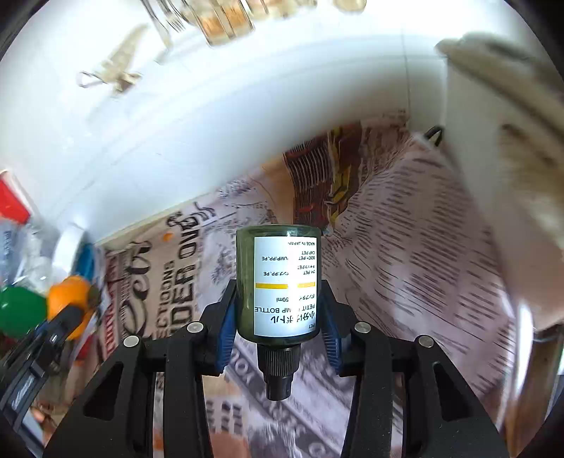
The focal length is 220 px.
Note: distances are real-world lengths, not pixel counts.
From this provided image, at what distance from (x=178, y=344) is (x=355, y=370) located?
0.209 feet

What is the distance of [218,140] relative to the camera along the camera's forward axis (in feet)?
0.902

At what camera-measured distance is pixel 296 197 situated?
0.308m

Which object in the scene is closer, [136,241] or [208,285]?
[208,285]

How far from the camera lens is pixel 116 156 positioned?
0.269 m

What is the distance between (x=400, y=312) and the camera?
139 mm

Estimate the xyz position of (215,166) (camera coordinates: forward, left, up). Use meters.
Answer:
(0.308, 0.090, 0.099)

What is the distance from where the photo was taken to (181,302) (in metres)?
0.267

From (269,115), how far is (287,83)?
0.050 m

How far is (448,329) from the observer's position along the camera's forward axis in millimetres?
105

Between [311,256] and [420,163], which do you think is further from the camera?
[420,163]

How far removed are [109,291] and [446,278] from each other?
509mm

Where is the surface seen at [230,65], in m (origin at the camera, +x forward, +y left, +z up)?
(0.193, 0.053, 0.194)

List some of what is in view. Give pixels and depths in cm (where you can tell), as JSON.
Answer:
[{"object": "small dark green pump bottle", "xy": [282, 254], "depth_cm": 8.9}, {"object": "white appliance", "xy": [494, 158]}, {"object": "peel", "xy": [69, 299]}]

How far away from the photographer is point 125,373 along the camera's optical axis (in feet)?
0.151

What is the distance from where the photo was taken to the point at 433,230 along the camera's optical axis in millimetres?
124

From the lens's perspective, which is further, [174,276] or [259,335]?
[174,276]

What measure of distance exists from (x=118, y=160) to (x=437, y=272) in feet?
1.405
